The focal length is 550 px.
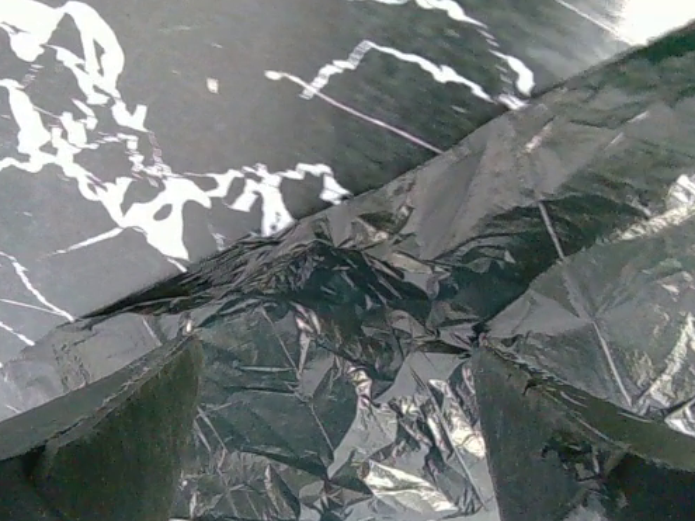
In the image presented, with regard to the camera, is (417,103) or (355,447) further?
(355,447)

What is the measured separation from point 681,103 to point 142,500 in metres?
0.130

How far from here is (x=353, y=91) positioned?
5.24 inches

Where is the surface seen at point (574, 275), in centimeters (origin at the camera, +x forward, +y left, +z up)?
(13.2, -5.5, -0.4)

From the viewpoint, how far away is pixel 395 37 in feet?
0.410

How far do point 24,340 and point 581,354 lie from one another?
7.91 inches

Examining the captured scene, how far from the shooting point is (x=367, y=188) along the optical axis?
14.2cm

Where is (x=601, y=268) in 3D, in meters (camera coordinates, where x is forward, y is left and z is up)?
(0.130, -0.060, -0.002)

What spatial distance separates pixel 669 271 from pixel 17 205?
7.68 inches

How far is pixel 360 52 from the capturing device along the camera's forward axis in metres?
0.129

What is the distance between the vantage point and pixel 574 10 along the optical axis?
113mm

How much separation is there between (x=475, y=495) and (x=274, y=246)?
0.325ft

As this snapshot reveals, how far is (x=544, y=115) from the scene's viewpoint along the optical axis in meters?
0.121

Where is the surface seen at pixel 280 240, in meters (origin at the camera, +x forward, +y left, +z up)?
(0.155, 0.019, 0.005)

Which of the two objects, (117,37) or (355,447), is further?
(355,447)

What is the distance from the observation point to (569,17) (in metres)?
0.113

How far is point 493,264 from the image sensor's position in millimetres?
135

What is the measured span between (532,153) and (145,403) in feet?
0.316

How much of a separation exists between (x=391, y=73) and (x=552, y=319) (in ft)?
0.238

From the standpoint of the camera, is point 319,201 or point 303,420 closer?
point 319,201

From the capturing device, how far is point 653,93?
0.368ft
